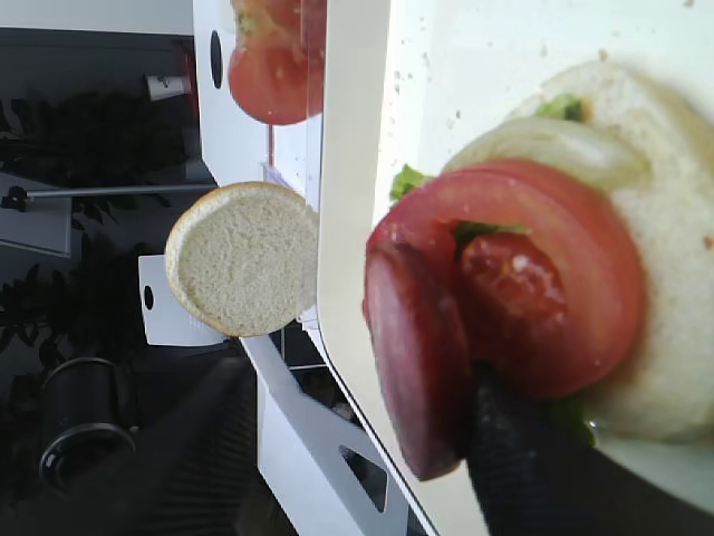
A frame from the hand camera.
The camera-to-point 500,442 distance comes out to 0.093 m.
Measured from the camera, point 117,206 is 3.433 m away.
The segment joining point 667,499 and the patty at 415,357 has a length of 0.049 m.
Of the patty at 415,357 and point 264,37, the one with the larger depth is point 264,37.
